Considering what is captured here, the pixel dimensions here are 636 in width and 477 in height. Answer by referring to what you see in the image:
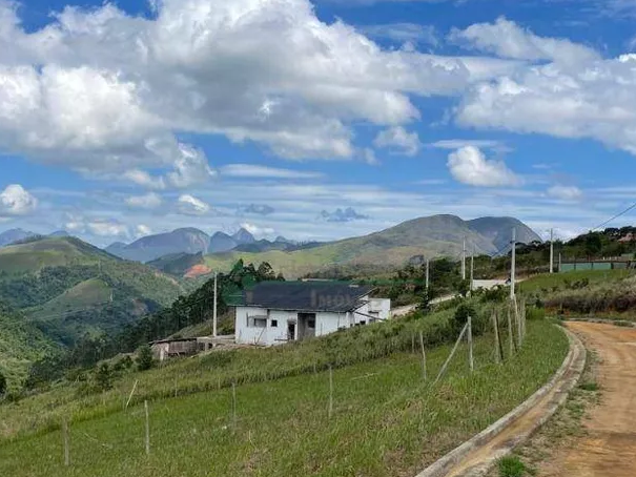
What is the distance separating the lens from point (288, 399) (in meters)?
22.5

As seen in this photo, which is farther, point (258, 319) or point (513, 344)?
point (258, 319)

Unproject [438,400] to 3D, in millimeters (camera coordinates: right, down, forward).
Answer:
(2050, 2771, 12607)

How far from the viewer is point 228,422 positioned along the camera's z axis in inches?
757

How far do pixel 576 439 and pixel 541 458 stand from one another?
147cm

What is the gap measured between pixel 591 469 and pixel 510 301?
25267 millimetres

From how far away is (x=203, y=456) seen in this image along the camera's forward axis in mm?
12431

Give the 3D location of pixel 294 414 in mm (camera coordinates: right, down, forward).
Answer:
(-554, 4193, 17501)

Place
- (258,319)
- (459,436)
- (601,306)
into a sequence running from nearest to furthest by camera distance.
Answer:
(459,436), (601,306), (258,319)

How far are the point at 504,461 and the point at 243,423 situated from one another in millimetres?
10141

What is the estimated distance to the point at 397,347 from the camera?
33990 millimetres

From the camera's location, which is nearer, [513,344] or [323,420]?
[323,420]

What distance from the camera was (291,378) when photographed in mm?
30729

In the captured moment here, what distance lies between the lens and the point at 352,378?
25618 millimetres

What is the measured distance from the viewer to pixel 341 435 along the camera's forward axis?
10453 mm

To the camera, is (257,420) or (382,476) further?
(257,420)

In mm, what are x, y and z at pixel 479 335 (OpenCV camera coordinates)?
(6829, 4138, 31482)

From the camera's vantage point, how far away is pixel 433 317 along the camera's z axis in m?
42.0

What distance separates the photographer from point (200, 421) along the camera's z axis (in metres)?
21.2

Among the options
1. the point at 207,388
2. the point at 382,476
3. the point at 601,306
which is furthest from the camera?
the point at 601,306

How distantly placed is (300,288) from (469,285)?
52.4 ft

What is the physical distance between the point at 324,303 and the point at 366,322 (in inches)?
228

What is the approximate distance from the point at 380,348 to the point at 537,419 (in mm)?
23429
